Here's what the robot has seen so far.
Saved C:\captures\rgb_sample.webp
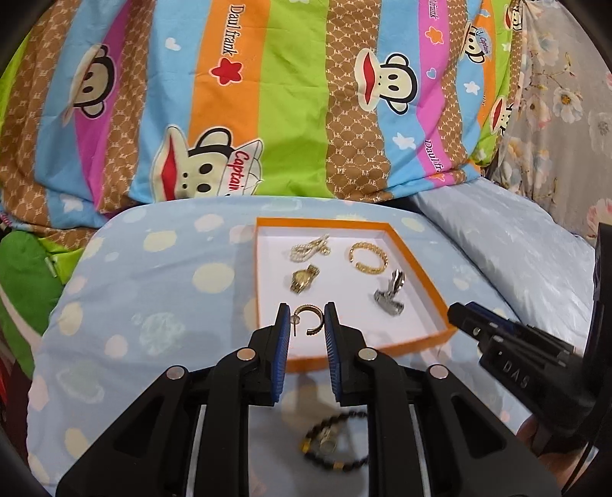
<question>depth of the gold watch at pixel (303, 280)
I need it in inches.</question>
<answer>10.3 in</answer>
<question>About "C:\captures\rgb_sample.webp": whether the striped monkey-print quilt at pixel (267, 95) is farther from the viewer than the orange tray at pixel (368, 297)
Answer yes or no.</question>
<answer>yes</answer>
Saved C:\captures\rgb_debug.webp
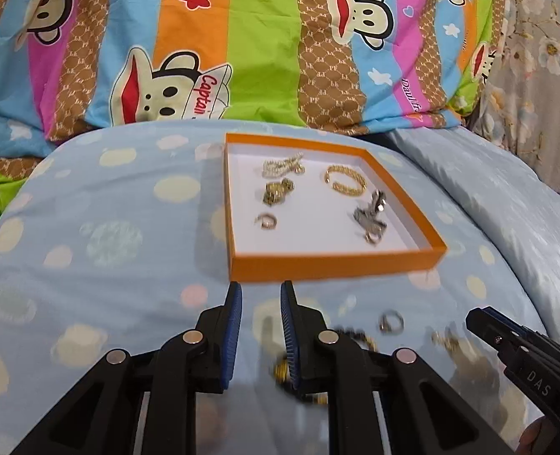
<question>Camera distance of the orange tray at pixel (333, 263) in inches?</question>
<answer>7.3 in</answer>
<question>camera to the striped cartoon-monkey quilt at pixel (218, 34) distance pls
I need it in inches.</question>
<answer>14.2 in</answer>
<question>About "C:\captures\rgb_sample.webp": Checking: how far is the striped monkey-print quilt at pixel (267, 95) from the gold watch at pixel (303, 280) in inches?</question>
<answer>14.8 in</answer>
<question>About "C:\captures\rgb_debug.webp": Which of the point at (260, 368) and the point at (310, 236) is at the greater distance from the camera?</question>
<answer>the point at (310, 236)</answer>
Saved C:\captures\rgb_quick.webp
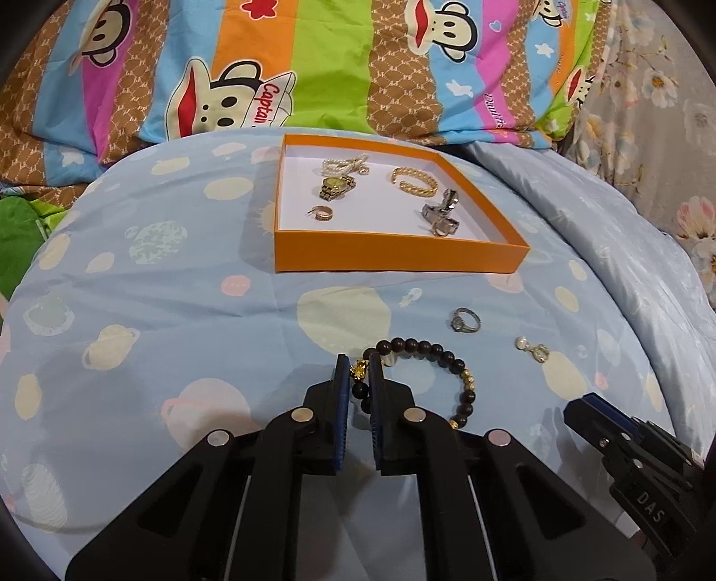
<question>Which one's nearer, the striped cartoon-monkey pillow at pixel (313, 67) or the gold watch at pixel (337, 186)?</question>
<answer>the gold watch</answer>
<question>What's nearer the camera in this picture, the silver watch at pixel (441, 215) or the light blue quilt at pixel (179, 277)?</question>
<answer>the light blue quilt</answer>
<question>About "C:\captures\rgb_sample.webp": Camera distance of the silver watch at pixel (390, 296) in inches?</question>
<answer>10.4 in</answer>
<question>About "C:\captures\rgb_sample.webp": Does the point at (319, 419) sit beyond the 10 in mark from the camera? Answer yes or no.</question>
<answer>no</answer>
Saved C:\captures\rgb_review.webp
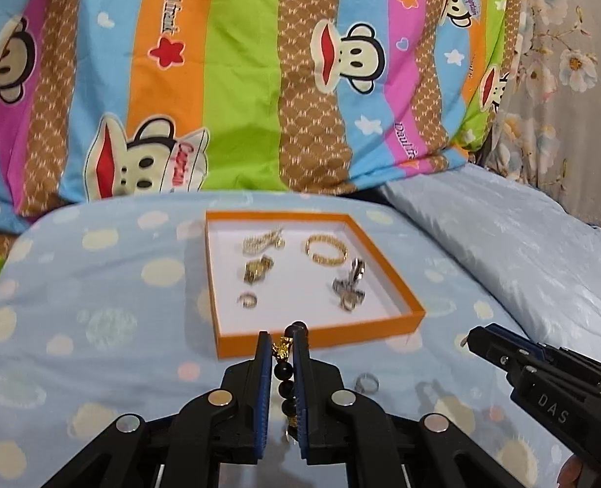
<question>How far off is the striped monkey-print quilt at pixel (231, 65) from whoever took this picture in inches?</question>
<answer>19.2 in</answer>
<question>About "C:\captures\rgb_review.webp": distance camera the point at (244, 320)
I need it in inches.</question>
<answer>10.9 in</answer>
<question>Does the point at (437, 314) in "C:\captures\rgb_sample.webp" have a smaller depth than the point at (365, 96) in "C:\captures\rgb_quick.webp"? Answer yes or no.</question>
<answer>yes</answer>
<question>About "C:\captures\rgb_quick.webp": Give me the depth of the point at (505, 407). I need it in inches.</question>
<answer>5.3 in</answer>
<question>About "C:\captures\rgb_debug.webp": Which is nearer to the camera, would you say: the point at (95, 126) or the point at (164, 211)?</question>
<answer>the point at (164, 211)</answer>
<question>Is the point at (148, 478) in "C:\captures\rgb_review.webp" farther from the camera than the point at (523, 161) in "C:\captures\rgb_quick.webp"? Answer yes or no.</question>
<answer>no</answer>
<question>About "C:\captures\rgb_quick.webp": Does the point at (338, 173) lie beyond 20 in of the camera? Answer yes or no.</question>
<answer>no</answer>
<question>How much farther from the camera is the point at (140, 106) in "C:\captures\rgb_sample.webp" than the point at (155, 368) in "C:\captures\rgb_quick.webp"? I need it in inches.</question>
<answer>8.4 in</answer>
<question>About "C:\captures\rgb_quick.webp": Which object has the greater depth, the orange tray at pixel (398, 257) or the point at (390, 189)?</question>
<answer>the point at (390, 189)</answer>
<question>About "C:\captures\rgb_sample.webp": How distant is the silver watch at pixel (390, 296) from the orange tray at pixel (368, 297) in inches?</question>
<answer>1.0 in</answer>
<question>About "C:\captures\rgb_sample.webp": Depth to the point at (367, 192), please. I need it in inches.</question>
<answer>19.3 in</answer>
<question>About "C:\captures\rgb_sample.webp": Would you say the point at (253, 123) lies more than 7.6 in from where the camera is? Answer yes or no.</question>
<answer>yes</answer>
